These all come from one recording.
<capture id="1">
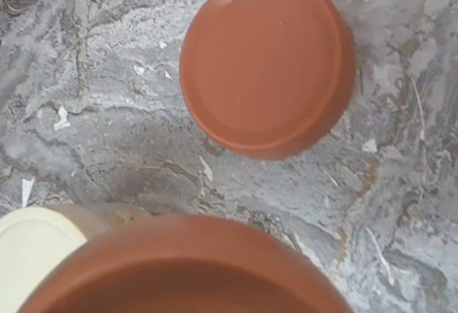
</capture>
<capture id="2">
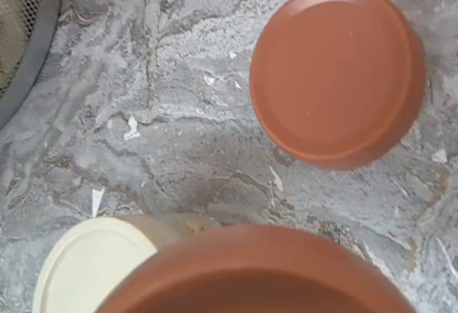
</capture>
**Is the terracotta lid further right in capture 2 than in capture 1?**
yes

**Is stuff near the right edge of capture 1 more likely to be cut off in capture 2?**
yes

